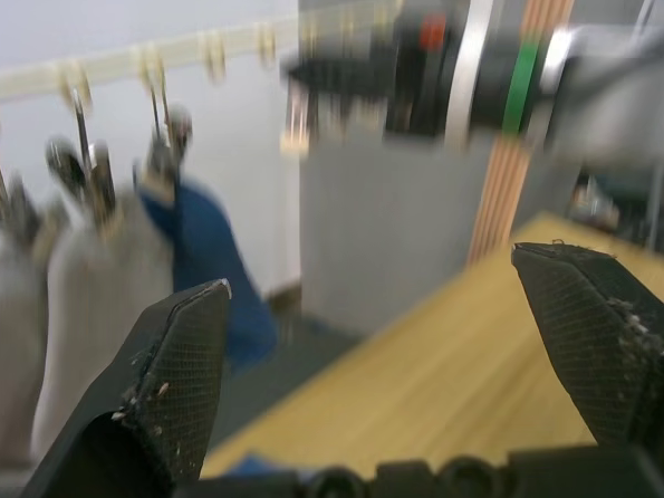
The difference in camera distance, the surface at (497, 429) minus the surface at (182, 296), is 25.1 cm.
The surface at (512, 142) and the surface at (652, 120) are 5.8 cm apart.
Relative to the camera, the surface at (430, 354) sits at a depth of 40.0 cm.
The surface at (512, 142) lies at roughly 21.8 cm from the camera.
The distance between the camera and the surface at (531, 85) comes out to 20.3 cm.
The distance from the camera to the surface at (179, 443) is 7.1 cm.
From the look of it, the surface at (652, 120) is 19.1 cm from the camera.
